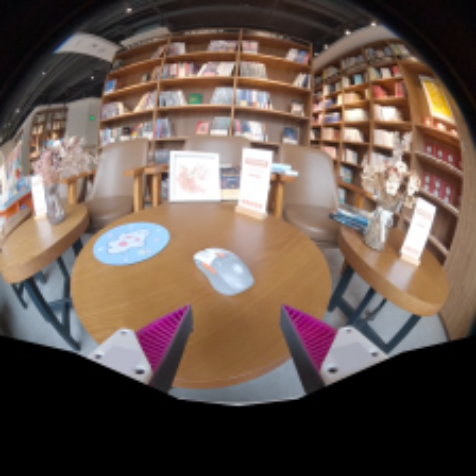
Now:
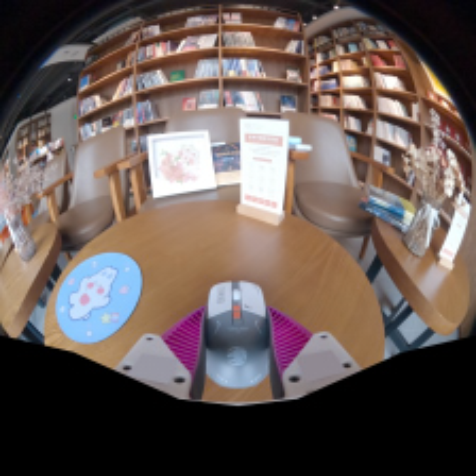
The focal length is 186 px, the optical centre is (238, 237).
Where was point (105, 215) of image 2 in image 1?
[124, 209]
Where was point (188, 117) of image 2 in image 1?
[202, 140]
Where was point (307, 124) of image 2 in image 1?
[301, 154]
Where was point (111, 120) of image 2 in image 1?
[130, 130]
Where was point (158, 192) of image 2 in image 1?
[174, 197]
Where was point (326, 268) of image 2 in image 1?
[290, 243]
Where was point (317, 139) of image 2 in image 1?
[308, 168]
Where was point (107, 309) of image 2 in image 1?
[143, 248]
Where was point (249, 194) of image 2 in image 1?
[244, 199]
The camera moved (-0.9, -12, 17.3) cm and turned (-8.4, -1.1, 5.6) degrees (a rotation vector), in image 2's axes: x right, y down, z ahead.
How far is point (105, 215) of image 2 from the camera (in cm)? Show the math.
Same point in image 1: (124, 209)
Lens distortion: too large to triangulate
Depth ≈ 67.2 cm
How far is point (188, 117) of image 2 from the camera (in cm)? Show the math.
Same point in image 1: (202, 140)
Lens distortion: too large to triangulate
Depth ≈ 82.4 cm
